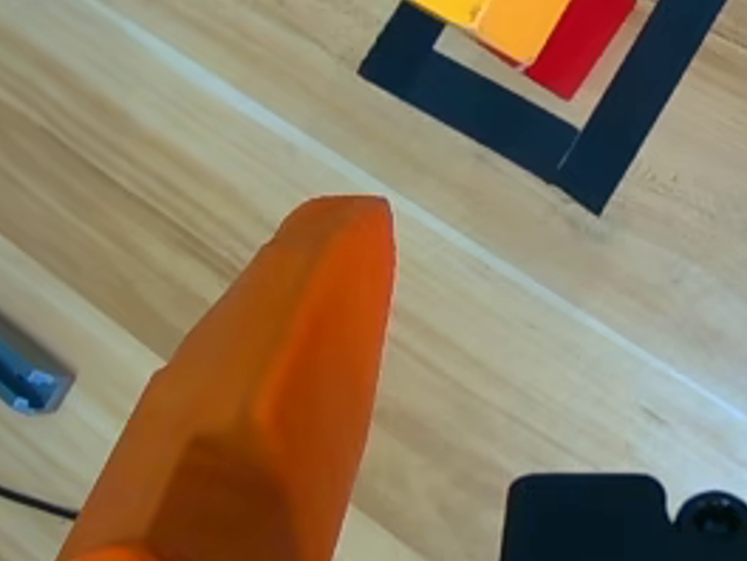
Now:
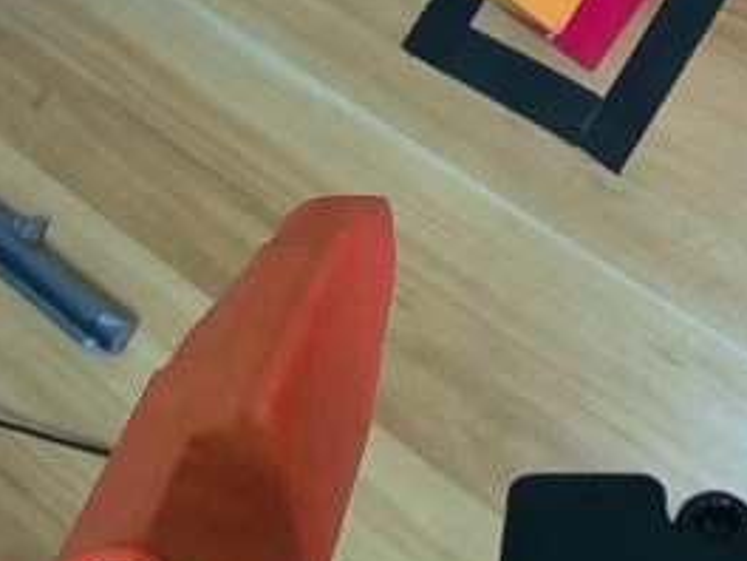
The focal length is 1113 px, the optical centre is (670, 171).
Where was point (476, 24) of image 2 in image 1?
[440, 47]
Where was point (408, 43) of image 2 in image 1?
[365, 69]
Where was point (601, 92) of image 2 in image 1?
[578, 123]
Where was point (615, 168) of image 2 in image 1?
[595, 209]
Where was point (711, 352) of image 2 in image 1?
[704, 415]
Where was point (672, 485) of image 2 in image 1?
out of view
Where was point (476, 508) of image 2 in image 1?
out of view
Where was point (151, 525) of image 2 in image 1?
on the gripper
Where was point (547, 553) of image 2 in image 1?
on the gripper
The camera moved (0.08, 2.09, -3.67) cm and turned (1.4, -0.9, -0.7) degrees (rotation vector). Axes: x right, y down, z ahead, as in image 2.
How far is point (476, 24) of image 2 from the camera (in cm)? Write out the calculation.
In image 1: (440, 47)
Lens distortion: small
Without the rotation = (440, 47) rotated by (-1.4, 0.9, 0.7) degrees = (460, 72)
Disparity in y = 72 - 24 = 48 px
Pixels from centre = 72 - 171 = -99 px
Depth = (focal length × move down - pixels from centre × move ahead) / disparity = (1113 × 2.09 - (-99) × (-3.67)) / 48 = (2326.17 - 363.33) / 48 = 1962.84 / 48 = 40.9 cm
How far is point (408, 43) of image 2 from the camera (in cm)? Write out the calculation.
In image 1: (365, 69)
Lens distortion: small
Without the rotation = (365, 69) rotated by (-1.4, 0.9, 0.7) degrees = (385, 93)
Disparity in y = 93 - 43 = 50 px
Pixels from centre = 93 - 171 = -78 px
Depth = (focal length × move down - pixels from centre × move ahead) / disparity = (1113 × 2.09 - (-78) × (-3.67)) / 50 = (2326.17 - 286.26) / 50 = 2039.91 / 50 = 40.8 cm
